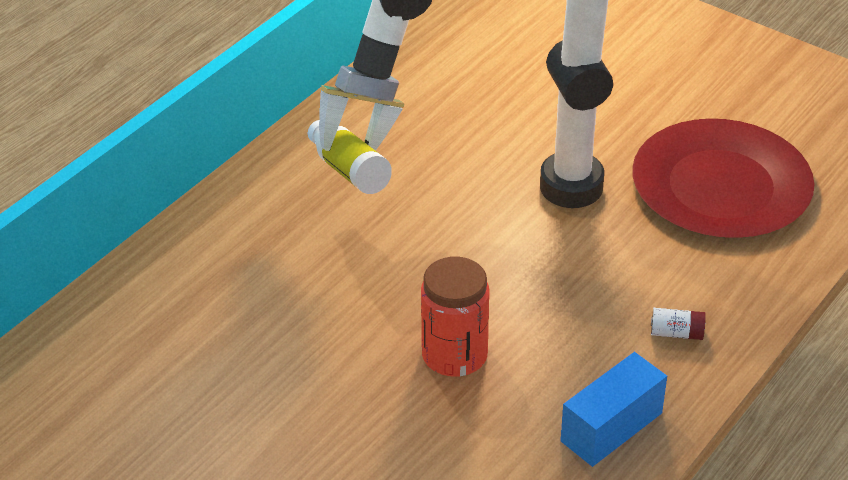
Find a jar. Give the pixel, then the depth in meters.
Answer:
(455, 316), 1.794 meters

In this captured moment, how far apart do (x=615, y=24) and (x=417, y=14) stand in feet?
1.840

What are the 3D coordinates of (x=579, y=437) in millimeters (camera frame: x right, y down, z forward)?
(170, 216, 1764)

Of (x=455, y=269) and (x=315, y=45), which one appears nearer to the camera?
(x=455, y=269)

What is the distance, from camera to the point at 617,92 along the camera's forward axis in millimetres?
2251

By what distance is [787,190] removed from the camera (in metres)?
2.084

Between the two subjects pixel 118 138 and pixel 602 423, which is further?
pixel 118 138

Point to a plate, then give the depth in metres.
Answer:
(723, 178), 2.111 metres

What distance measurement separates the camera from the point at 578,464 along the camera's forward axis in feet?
5.828

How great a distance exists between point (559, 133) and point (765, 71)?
1.369 ft

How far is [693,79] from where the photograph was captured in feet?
7.448

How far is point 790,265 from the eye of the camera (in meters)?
1.999

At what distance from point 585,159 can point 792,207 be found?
0.272 m

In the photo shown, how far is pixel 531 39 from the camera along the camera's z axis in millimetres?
2342

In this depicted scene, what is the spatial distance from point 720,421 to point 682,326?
12.9 centimetres

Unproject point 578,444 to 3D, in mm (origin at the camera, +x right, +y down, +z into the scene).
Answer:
(170, 225, 1773)

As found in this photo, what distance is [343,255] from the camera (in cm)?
202.0

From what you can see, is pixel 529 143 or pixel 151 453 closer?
pixel 151 453

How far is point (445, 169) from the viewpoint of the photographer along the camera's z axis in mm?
2136
